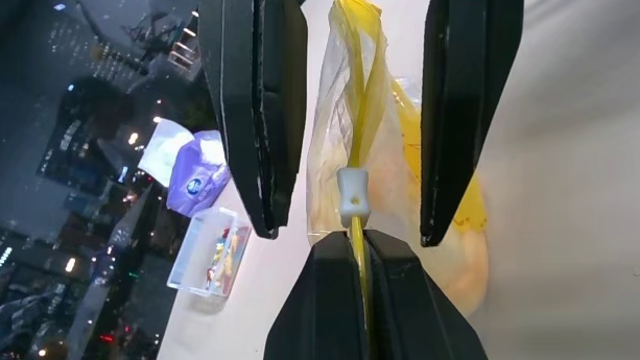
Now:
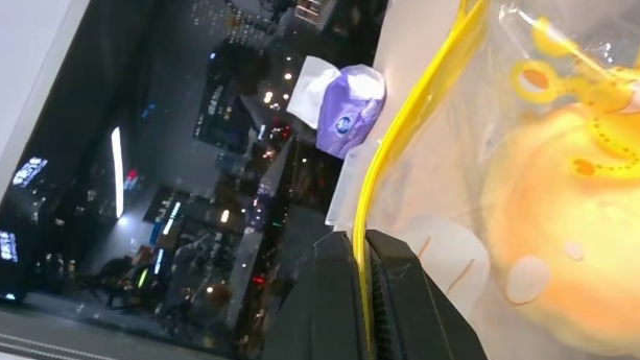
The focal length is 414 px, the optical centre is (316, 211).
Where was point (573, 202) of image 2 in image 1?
hidden
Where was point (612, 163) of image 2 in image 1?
hidden
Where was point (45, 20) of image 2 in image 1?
out of view
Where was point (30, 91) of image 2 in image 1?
out of view
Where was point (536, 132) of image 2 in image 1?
hidden
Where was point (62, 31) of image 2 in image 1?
out of view
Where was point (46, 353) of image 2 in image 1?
out of view
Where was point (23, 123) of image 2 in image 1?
out of view
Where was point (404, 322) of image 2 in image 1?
on the gripper
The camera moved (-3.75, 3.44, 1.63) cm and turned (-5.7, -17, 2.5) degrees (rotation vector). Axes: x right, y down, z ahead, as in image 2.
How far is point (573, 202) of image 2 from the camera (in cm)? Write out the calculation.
In image 1: hidden, so can't triangulate
Depth by eye ~ 15.7 cm
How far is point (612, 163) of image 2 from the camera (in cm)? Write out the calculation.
In image 1: hidden, so can't triangulate
Depth by eye ~ 15.5 cm
